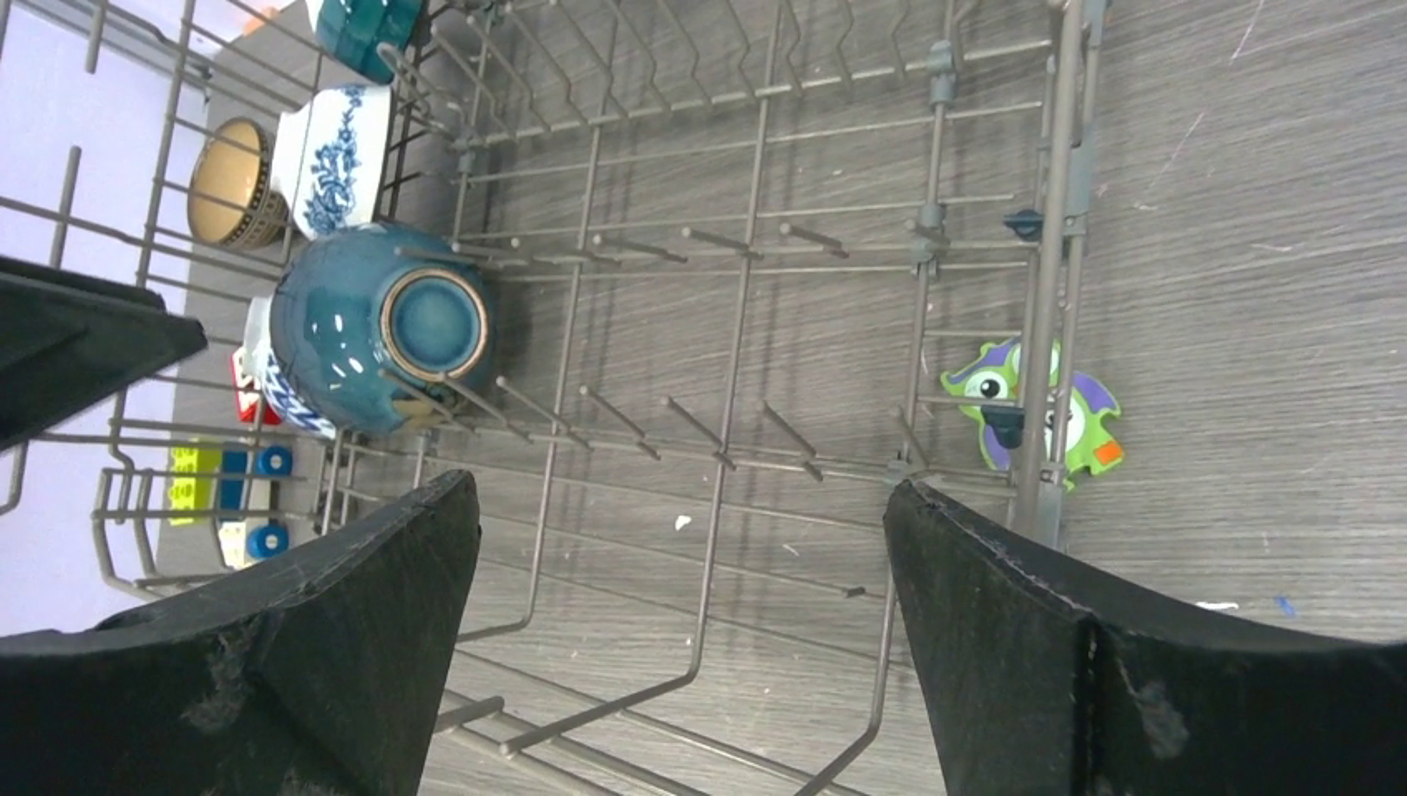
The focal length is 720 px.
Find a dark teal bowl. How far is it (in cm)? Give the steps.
Position in the image: (384, 307)
Edge pixels: (283, 371), (477, 274)
Apparent size = √((477 − 283)² + (371 − 274)²) = 217 px
True size ≈ 11.3 cm
Depth = focal length × true size / apparent size = 720 × 11.3 / 217 = 37.5 cm
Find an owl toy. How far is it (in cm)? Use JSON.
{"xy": [984, 382], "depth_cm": 30.7}
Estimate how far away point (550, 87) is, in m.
0.49
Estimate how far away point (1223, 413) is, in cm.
27.7
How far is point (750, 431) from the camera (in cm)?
38.0
